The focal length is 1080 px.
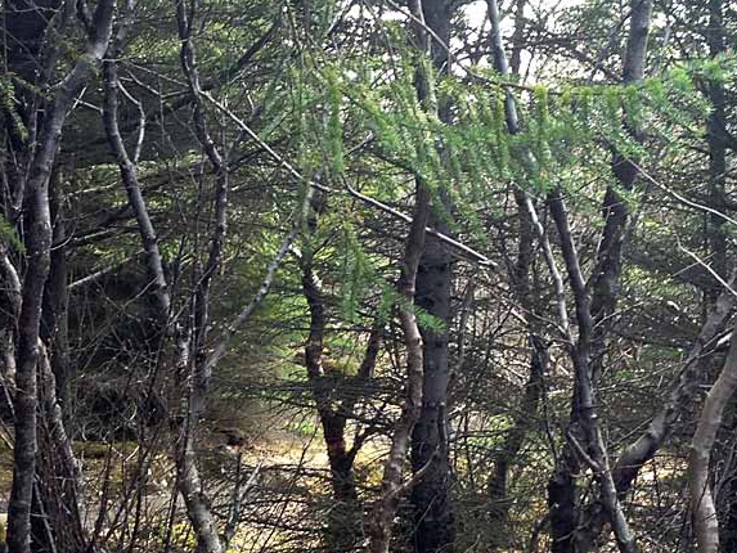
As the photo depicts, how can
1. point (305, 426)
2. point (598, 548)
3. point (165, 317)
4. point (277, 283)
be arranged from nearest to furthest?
point (165, 317)
point (598, 548)
point (277, 283)
point (305, 426)

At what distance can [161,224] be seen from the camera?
754cm

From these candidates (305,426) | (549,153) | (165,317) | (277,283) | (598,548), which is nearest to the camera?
(549,153)

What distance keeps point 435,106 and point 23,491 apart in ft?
6.91

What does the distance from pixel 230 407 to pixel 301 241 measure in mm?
3693

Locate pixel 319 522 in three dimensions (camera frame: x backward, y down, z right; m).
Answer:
(-8.04, 1.88, -0.38)

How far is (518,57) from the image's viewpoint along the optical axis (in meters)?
6.73

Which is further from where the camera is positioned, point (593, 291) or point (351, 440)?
point (351, 440)

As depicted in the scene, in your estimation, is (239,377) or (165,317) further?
(239,377)

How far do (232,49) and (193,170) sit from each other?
1448 millimetres

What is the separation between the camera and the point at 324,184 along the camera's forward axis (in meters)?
5.06

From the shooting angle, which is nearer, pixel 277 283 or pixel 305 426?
pixel 277 283

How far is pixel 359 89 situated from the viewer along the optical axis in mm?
4022

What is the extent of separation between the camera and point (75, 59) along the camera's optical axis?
422 cm

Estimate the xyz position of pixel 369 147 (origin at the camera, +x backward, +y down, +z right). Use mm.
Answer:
(-5614, -643, -4)

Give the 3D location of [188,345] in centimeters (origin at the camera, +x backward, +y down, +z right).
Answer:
(-465, 30, -79)

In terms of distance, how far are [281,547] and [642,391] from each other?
2.88m

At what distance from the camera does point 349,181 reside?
4955 millimetres

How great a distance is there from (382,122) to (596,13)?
3.74 metres

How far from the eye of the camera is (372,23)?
5.37m

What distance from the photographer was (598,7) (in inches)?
282

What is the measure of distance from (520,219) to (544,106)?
214 centimetres

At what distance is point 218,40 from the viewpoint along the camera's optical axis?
299 inches
